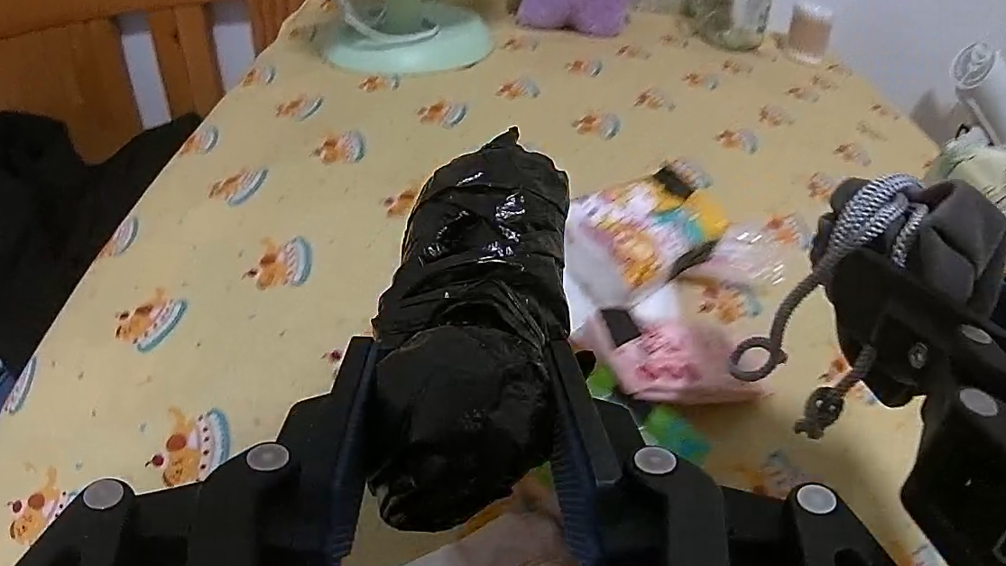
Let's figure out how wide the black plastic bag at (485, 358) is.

The physical width of the black plastic bag at (485, 358) comes out to 0.044 m.

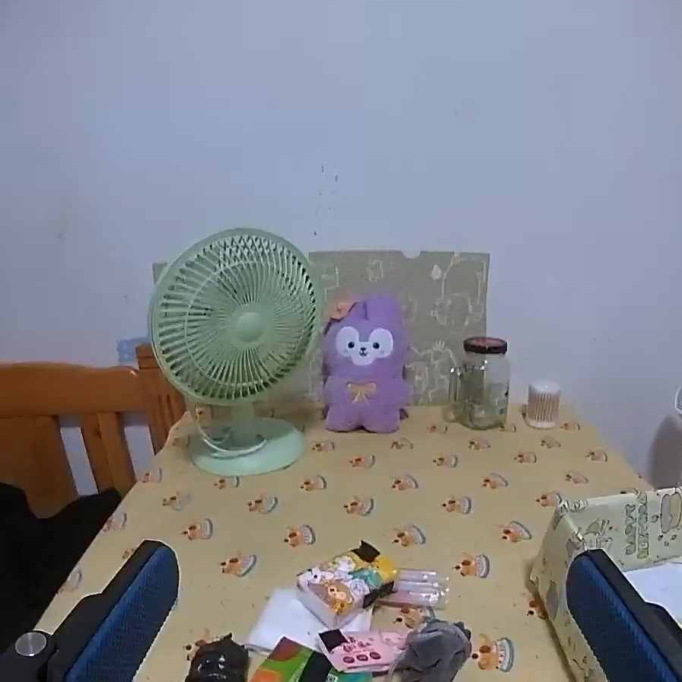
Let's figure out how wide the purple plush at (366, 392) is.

The physical width of the purple plush at (366, 392) comes out to 0.130 m.

